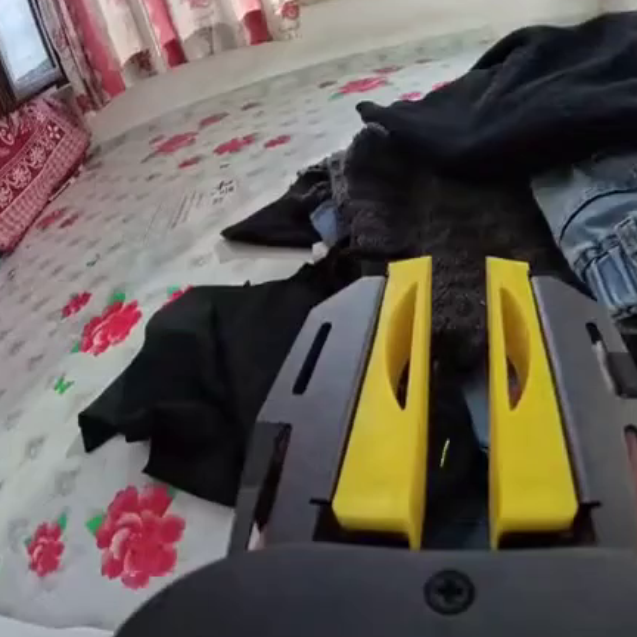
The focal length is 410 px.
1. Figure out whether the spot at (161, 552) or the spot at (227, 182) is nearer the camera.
the spot at (161, 552)
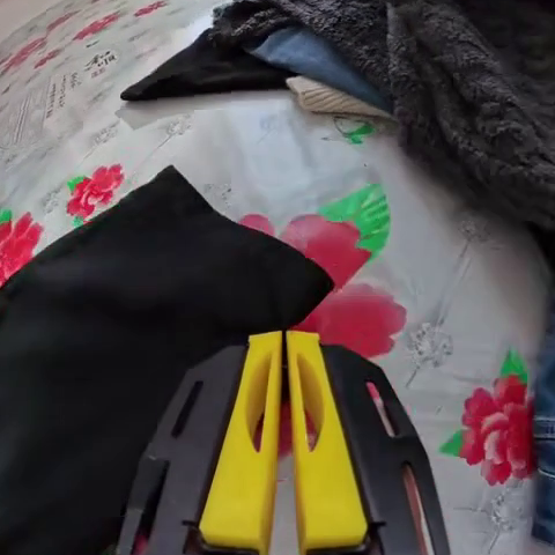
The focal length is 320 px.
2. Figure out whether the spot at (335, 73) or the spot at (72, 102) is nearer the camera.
the spot at (335, 73)
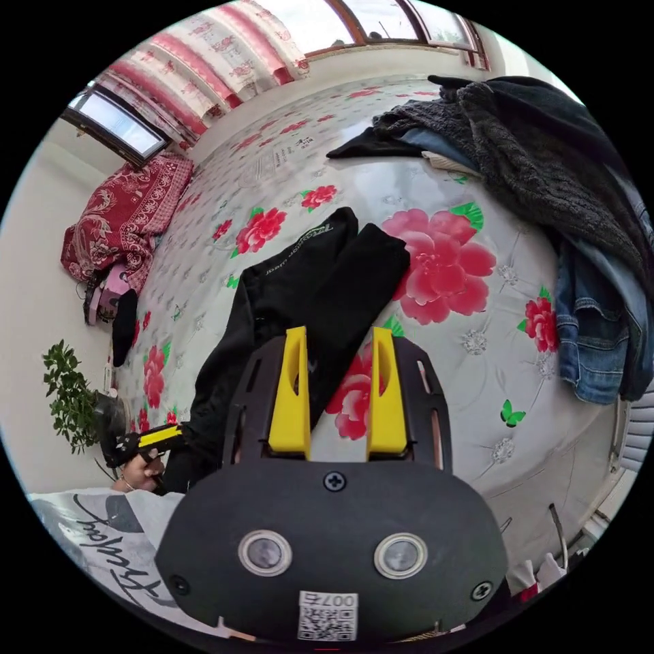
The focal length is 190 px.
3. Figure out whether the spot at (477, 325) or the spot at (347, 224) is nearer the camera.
the spot at (477, 325)
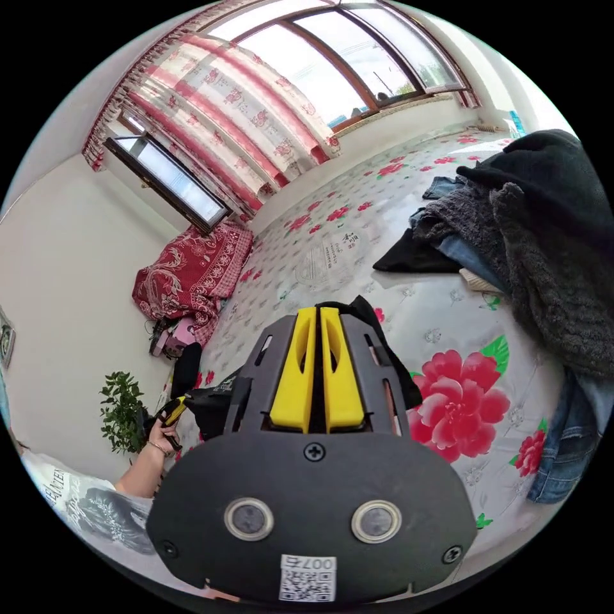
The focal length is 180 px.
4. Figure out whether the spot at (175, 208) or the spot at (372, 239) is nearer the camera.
the spot at (372, 239)
